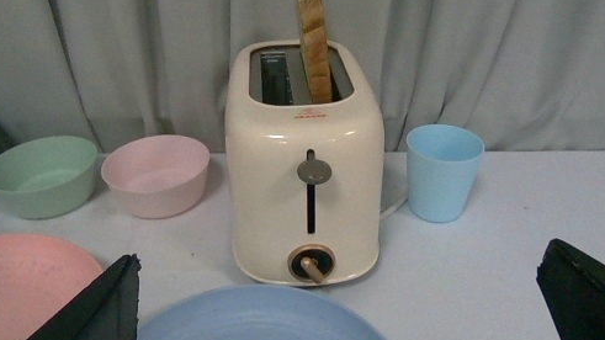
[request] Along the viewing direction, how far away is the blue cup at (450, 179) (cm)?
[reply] About 47.9cm from the camera.
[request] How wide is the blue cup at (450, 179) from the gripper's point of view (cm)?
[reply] 6.7cm
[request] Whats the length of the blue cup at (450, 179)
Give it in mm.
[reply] 103mm, roughly.
